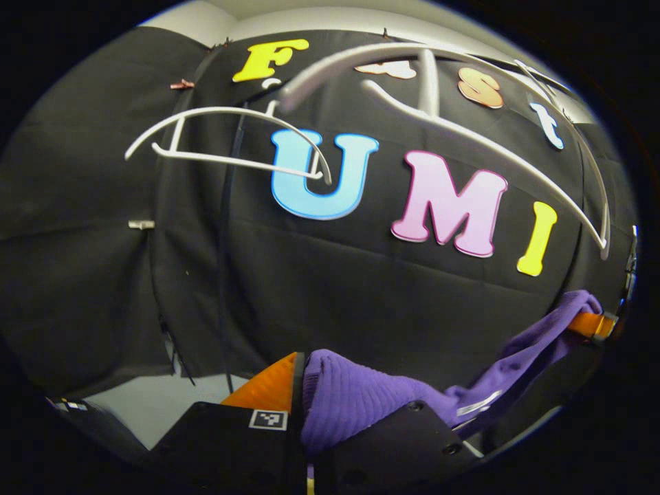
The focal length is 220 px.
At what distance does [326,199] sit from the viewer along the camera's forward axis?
59.8 cm

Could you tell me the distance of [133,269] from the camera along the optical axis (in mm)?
582

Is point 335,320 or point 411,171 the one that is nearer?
point 411,171

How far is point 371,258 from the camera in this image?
620mm

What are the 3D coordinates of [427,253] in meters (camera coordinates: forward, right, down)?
(0.586, 0.279, 0.018)

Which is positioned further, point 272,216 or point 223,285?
point 272,216

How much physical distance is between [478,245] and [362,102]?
59.1 centimetres

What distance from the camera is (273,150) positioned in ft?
1.966

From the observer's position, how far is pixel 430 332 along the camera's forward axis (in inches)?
24.57

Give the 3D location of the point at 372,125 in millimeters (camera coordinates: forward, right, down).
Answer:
(541, 133, -401)

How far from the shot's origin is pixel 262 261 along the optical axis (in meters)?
0.687

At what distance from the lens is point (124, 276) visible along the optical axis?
54.5 cm

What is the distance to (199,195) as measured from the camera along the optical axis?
68.4cm

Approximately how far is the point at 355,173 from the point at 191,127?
2.269ft

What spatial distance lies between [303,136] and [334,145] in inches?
10.52

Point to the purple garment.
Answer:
(349, 399)

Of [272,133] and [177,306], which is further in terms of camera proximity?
[177,306]

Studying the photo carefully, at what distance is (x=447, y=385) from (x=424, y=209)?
790 mm
